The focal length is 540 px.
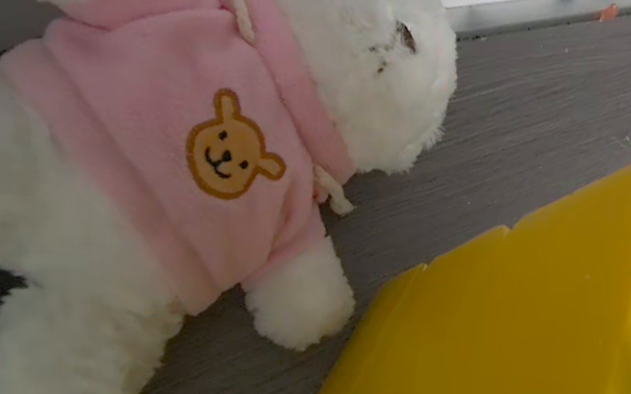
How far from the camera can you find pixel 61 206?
21.3 centimetres

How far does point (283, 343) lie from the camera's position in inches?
10.70

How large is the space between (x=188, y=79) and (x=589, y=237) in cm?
15.8

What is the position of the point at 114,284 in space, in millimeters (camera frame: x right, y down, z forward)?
(-68, 28, 222)

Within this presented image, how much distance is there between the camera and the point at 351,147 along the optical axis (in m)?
0.245

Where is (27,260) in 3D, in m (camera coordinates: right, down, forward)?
(-0.093, 0.018, 0.217)

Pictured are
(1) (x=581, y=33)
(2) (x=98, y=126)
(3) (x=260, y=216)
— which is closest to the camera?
(2) (x=98, y=126)

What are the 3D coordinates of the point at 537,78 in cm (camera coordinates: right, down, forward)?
(17.2, -8.6, 38.5)

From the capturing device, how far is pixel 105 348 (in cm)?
22.4

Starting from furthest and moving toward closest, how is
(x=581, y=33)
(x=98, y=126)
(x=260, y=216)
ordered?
(x=581, y=33), (x=260, y=216), (x=98, y=126)

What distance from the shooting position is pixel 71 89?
21.0cm

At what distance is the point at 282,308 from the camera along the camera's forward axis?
0.263 m

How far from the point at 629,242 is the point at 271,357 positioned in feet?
0.725

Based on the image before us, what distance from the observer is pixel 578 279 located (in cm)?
11.4

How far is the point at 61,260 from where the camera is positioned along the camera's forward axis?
21.7 centimetres

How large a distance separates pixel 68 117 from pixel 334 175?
104mm

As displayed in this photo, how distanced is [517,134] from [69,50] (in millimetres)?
277

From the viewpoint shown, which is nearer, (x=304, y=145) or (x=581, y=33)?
(x=304, y=145)

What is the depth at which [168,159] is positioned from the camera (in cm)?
21.4

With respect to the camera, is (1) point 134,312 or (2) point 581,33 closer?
(1) point 134,312

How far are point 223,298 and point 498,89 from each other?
0.227 m

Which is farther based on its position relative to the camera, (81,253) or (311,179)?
(311,179)

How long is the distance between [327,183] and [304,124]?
3.4 centimetres
